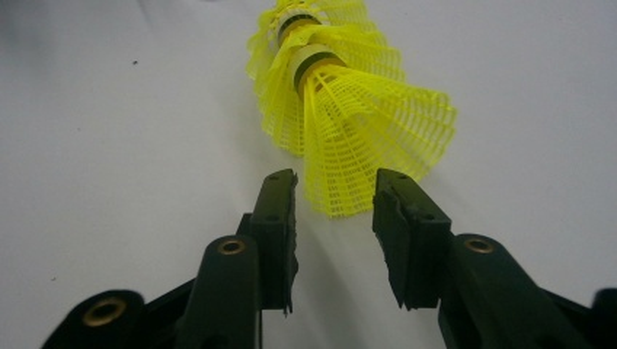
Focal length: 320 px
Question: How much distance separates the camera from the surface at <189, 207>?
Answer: 141 mm

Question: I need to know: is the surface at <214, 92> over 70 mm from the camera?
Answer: Yes

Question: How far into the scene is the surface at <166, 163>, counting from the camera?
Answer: 152 mm

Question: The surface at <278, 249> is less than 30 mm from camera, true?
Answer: No

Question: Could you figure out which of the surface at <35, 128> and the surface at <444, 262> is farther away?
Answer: The surface at <35, 128>

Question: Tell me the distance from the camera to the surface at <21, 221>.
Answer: 132 mm

